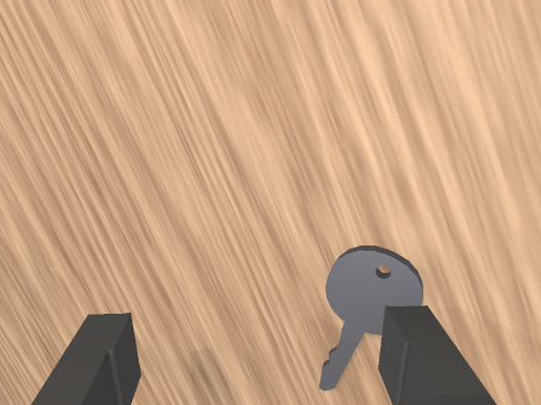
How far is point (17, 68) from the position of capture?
0.14 meters

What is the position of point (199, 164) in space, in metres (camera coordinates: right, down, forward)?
(-0.022, -0.012, 0.123)

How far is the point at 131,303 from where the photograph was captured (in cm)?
15.4

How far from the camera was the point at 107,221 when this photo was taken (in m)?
0.14

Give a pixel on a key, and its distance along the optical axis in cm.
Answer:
(366, 299), 11.2 cm

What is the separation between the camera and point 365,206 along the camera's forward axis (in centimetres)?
10.7

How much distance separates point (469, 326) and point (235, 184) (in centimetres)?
7.5

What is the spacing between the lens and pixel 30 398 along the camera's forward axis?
0.21m

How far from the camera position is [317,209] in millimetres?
113

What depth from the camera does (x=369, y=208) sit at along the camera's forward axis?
4.22 inches

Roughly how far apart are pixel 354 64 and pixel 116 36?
7.2cm

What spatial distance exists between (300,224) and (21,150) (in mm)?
113

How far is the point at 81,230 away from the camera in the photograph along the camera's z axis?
15.2 cm

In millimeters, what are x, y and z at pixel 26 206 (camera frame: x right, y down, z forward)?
(-99, 2, 160)
